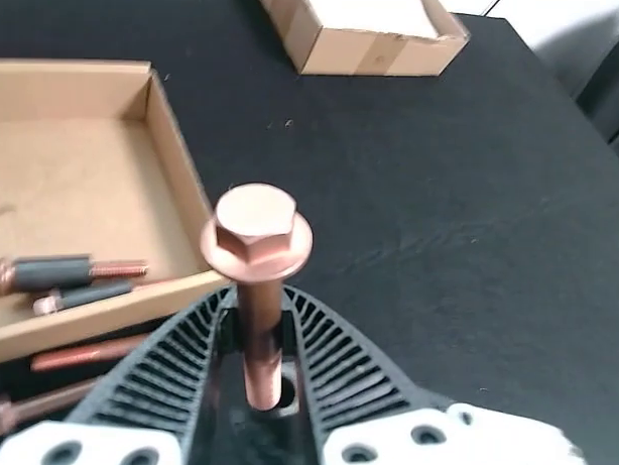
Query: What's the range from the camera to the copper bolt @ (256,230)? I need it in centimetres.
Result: 9.3 centimeters
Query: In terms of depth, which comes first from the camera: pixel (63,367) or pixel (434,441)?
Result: pixel (434,441)
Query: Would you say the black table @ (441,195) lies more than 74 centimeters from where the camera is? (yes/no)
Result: no
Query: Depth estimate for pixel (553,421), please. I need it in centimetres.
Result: 29.8 centimeters
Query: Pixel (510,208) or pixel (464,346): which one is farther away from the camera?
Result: pixel (510,208)
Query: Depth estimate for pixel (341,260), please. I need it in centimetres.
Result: 32.8 centimeters
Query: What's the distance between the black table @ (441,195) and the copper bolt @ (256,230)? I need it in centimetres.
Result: 33.8 centimeters
